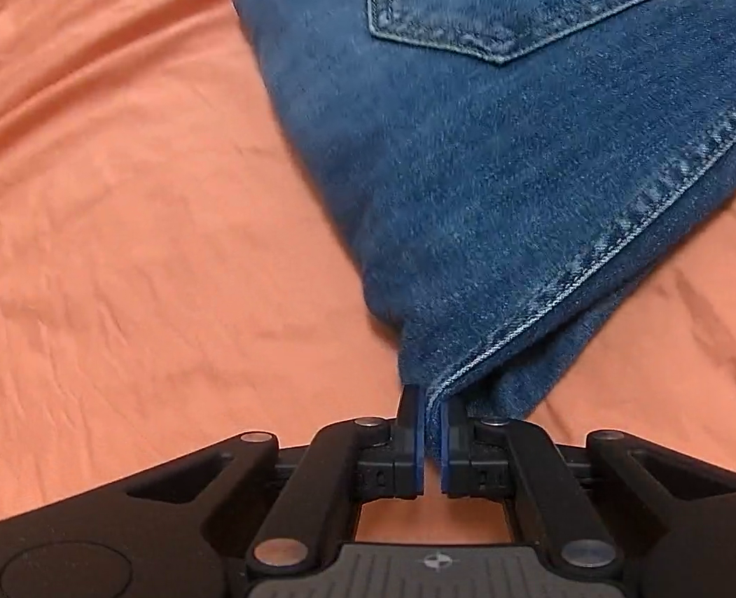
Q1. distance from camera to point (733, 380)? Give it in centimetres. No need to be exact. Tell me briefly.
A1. In this image, the depth of point (733, 380) is roughly 12 cm.

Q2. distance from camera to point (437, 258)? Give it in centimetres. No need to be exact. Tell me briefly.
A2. In this image, the depth of point (437, 258) is roughly 16 cm.

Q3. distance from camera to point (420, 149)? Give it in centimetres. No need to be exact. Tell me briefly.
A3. In this image, the depth of point (420, 149) is roughly 17 cm.

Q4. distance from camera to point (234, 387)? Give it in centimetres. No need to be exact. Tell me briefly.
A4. In this image, the depth of point (234, 387) is roughly 19 cm.

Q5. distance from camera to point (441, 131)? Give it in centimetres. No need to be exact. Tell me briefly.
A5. In this image, the depth of point (441, 131) is roughly 17 cm.

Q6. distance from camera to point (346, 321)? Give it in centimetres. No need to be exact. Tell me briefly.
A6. In this image, the depth of point (346, 321) is roughly 19 cm.

